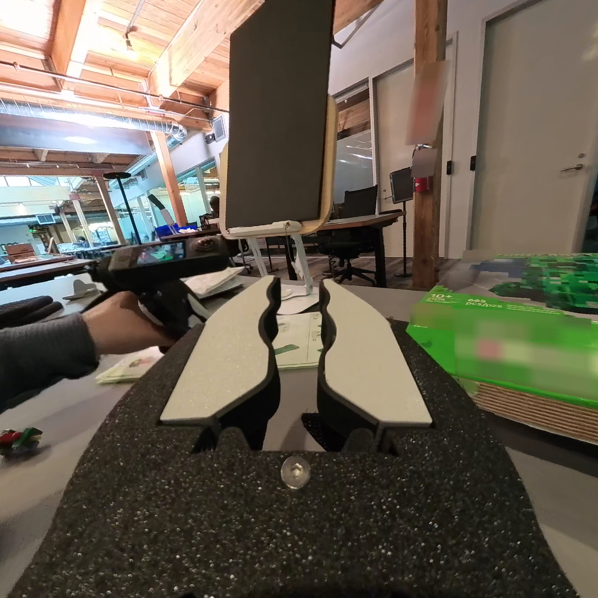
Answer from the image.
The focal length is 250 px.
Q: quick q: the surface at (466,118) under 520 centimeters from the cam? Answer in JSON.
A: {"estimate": true}
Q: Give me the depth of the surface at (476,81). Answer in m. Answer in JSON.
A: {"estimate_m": 2.682}
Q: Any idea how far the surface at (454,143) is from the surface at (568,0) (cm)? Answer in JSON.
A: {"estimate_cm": 120.0}
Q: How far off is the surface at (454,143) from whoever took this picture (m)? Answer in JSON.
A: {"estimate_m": 2.968}
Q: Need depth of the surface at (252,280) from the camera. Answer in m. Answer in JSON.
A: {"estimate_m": 0.817}
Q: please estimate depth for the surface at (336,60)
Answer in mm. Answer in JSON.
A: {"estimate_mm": 3508}
